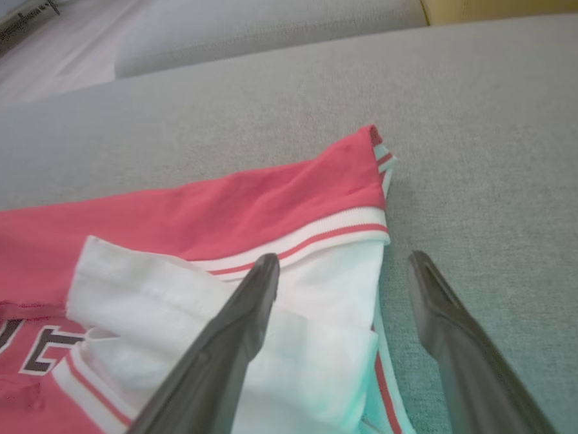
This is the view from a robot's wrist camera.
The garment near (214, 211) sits 18.4 centimetres from the camera.
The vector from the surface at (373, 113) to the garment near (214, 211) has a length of 13.5 centimetres.
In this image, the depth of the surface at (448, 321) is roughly 7.5 centimetres.
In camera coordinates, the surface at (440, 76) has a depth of 24.7 centimetres.
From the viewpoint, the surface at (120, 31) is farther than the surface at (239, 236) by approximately 181.1 centimetres.
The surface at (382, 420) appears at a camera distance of 11.3 centimetres.
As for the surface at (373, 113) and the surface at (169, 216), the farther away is the surface at (373, 113).
